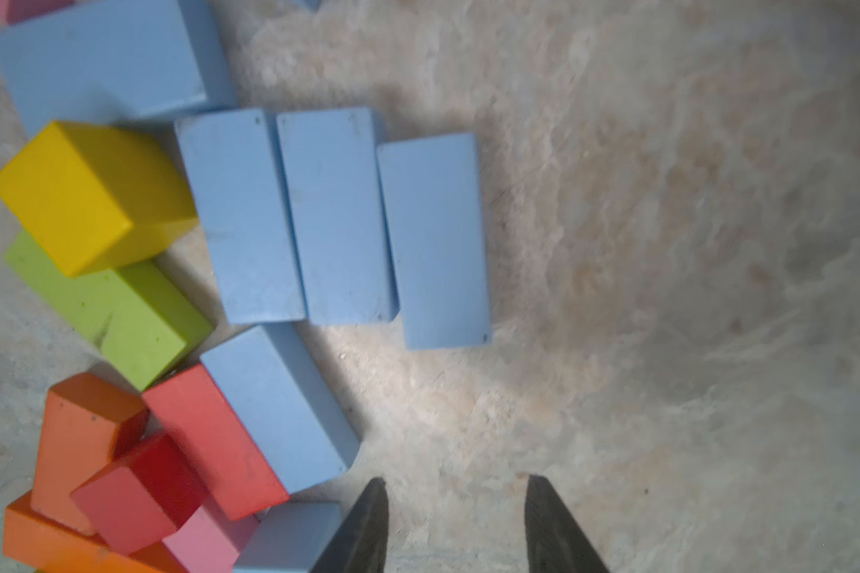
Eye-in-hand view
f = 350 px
Give your best guess for how wide the blue brick seen at (431, 167) is.
Roughly 3.0 centimeters.

Report the depth value at the blue brick seen at (431, 167).
Roughly 10.8 centimeters.

How far are the yellow cube seen at (93, 189) and the blue block seen at (114, 59) from each other?
Roughly 3.7 centimeters.

